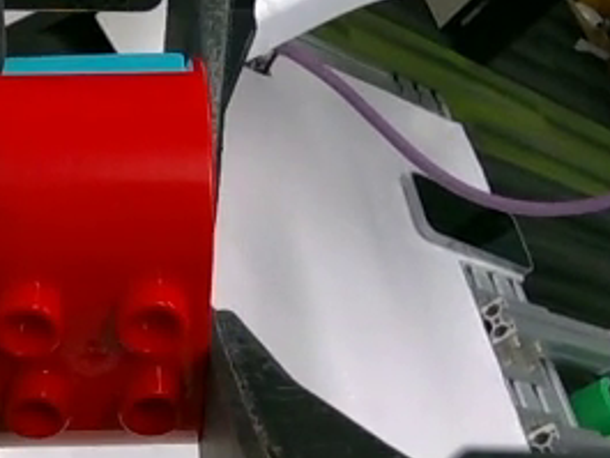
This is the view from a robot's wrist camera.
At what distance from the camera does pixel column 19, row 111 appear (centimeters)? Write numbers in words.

Eleven centimetres

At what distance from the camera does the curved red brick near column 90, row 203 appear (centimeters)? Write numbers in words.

Eleven centimetres

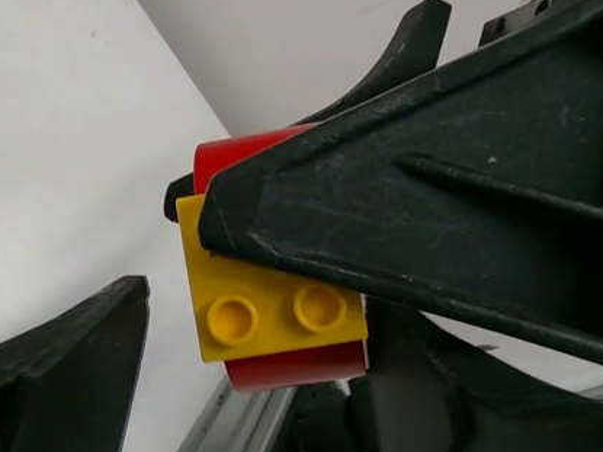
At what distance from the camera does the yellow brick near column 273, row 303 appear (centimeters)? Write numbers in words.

Eleven centimetres

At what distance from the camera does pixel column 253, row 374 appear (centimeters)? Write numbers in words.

Twelve centimetres

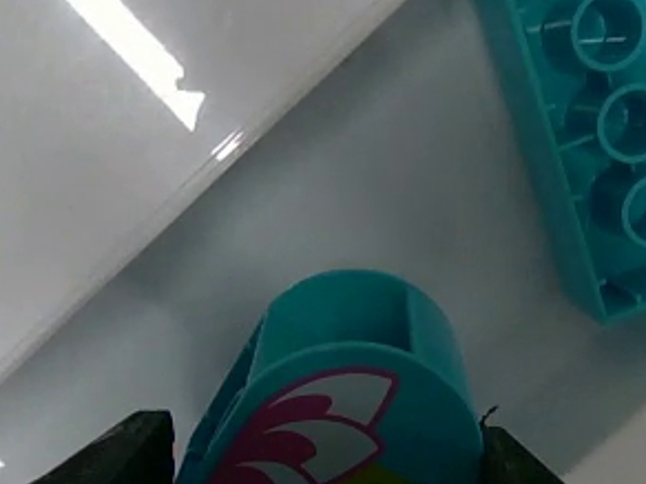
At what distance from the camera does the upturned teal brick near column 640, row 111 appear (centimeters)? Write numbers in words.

Fifteen centimetres

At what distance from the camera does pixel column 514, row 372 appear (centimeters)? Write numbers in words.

Eighteen centimetres

